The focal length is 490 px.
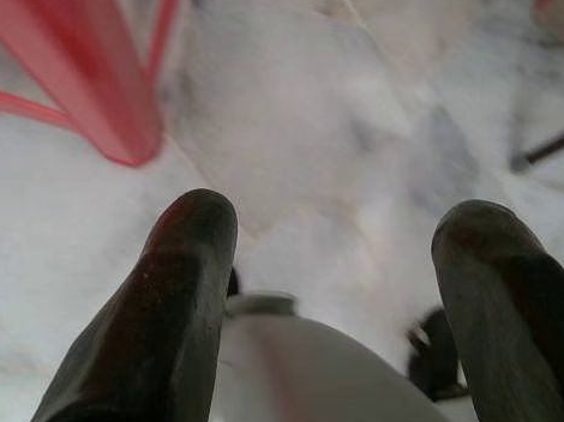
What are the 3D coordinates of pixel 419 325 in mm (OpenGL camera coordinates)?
(188, -157, -665)

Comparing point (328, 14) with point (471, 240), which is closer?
point (471, 240)

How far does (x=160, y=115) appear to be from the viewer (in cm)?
62.1

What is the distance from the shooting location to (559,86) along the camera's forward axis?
74.8 cm

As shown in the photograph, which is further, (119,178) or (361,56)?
(361,56)

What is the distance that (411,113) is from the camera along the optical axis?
0.684 metres

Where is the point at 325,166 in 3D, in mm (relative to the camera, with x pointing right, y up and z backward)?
(58, 60, -657)

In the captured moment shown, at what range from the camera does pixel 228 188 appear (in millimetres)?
632

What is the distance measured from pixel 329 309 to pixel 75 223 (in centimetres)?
33.6

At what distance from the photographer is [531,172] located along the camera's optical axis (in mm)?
719

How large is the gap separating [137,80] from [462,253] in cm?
41.6

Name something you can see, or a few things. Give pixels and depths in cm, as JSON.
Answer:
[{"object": "red stool", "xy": [70, 40], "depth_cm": 31.8}]

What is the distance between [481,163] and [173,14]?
0.465m

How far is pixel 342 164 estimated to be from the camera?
66.1 cm

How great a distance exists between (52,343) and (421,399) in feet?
1.818

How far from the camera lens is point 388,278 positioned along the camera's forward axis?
0.663 m

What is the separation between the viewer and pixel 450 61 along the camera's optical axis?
704mm

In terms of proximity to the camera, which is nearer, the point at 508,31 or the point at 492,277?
the point at 492,277
